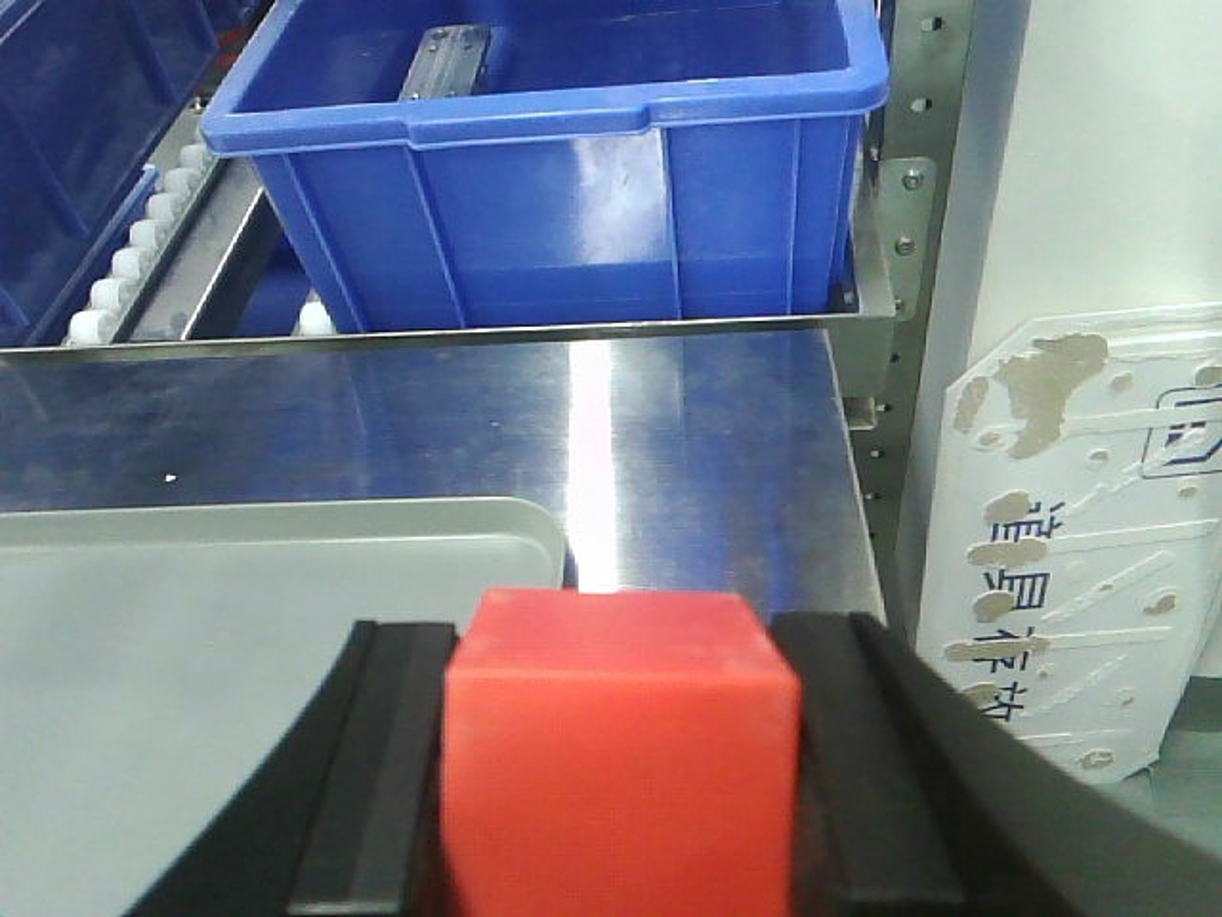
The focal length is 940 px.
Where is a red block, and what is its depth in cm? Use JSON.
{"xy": [611, 765], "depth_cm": 8.9}
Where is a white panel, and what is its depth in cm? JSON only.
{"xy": [1089, 533], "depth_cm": 93.3}
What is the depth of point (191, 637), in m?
0.419
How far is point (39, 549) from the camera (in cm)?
48.0
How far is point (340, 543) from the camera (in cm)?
44.3
